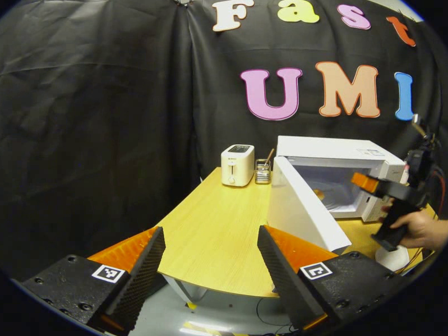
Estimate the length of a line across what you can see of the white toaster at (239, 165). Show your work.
True size ≈ 13.2 cm
Edges: (221, 165), (253, 165)
Size in the image = 253 - 221 = 32 px
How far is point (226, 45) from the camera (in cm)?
80.8
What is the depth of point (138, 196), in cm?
64.6
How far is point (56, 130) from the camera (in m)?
0.363
